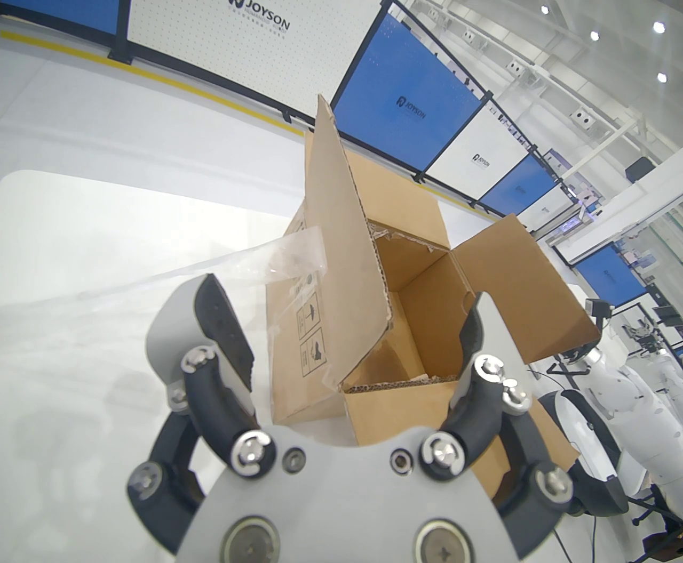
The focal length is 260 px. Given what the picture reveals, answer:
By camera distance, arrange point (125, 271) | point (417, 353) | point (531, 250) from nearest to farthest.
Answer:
point (125, 271)
point (531, 250)
point (417, 353)

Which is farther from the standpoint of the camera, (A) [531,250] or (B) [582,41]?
(B) [582,41]

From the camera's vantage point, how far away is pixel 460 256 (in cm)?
46.9

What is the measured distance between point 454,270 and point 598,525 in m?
2.481

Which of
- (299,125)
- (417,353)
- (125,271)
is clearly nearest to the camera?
(125,271)

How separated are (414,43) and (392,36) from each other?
205 millimetres

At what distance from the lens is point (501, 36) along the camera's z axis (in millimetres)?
4401

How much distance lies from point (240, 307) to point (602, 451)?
2.072 metres

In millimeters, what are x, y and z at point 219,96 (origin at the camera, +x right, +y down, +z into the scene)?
(-964, -1390, 1830)

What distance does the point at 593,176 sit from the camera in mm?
5073

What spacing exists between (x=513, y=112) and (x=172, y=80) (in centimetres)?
567.7

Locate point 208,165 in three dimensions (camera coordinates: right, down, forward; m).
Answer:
(-0.788, -0.657, 1.402)

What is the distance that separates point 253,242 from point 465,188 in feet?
12.638

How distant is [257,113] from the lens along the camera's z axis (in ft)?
6.531

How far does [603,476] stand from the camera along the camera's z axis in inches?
46.97

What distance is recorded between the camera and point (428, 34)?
1.953 metres

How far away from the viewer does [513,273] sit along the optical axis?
1.286 ft

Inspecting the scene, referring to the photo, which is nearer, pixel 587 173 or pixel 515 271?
pixel 515 271

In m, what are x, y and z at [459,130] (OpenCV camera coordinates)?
(1.248, -1.711, 2.811)

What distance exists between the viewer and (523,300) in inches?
14.60

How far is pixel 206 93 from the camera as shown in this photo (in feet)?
5.765

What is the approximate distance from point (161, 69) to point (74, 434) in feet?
7.818
